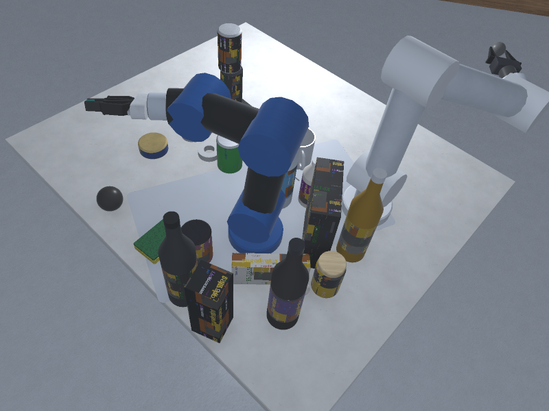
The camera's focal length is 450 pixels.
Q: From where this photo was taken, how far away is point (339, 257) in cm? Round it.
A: Roughly 104 centimetres.
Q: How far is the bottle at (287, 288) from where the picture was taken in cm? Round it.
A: Roughly 89 centimetres.
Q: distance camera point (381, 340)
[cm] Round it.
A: Roughly 104 centimetres.
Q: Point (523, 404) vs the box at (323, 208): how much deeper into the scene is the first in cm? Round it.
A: Roughly 90 centimetres.
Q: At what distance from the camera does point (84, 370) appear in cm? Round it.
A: Roughly 184 centimetres.
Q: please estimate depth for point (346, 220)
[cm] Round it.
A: Roughly 108 centimetres.
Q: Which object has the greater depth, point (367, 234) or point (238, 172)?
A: Point (238, 172).
